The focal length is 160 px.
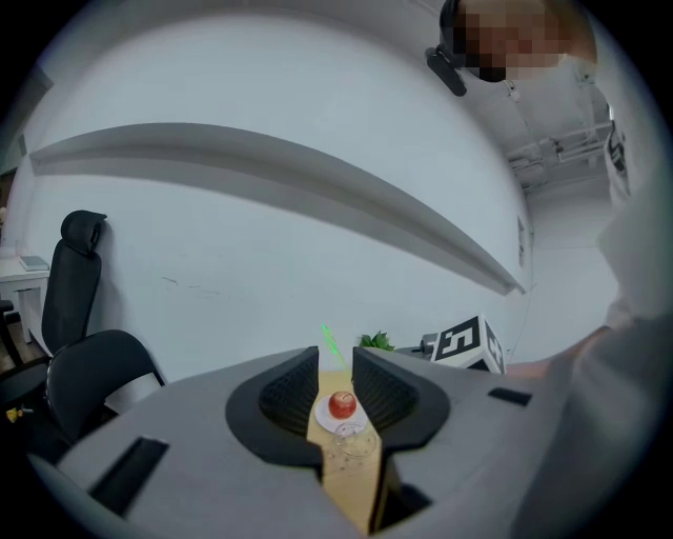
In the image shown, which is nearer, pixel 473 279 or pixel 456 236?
pixel 456 236

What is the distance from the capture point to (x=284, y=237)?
555 millimetres

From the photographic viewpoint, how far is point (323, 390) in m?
0.498

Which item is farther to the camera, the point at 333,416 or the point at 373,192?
the point at 373,192

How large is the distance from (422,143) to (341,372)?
1122 millimetres

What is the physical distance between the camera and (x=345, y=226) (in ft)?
2.076

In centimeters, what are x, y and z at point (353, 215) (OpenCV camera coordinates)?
(7.2, -22.7, 64.4)

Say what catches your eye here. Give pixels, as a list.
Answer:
- clear cup (353,441)

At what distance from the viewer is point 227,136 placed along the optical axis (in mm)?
364

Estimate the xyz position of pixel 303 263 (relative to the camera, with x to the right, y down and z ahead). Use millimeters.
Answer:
(-123, -20, 580)

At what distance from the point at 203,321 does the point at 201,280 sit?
0.151 metres

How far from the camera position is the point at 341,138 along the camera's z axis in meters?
0.443

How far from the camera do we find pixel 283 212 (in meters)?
0.551

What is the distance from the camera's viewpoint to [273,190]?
1.759ft

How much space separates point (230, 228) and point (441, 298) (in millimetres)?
1118

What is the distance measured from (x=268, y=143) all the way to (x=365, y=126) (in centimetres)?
36.0

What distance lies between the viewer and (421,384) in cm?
5.6

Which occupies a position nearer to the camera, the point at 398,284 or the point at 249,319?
the point at 249,319
